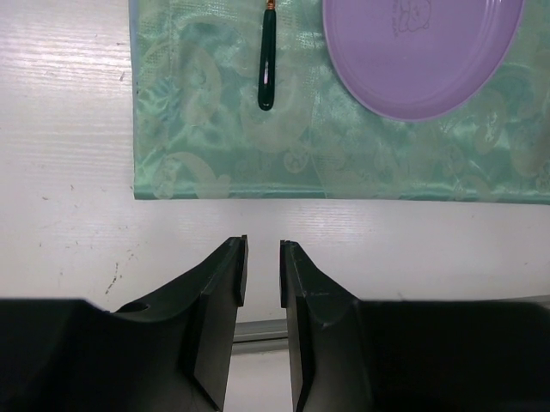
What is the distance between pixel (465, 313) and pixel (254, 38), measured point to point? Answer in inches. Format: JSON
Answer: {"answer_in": 12.1}
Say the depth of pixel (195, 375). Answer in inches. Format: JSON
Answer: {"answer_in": 3.0}
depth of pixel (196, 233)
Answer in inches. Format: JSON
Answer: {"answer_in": 13.9}
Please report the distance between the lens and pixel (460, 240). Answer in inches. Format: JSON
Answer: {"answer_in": 17.3}
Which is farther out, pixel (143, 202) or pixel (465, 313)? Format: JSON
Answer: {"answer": "pixel (143, 202)"}
